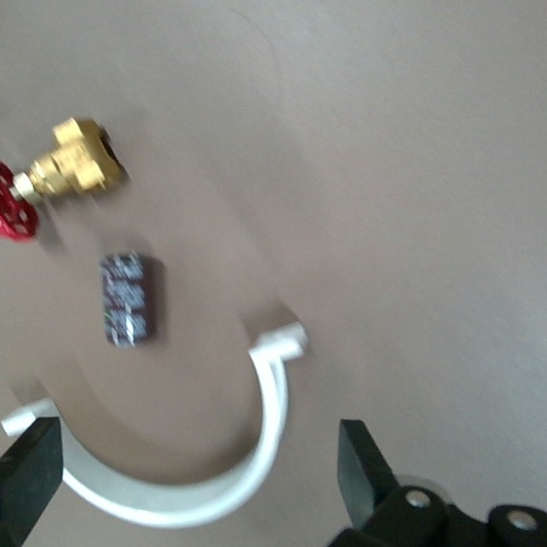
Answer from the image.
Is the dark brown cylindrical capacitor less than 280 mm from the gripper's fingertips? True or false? True.
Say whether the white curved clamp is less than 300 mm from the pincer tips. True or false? True.
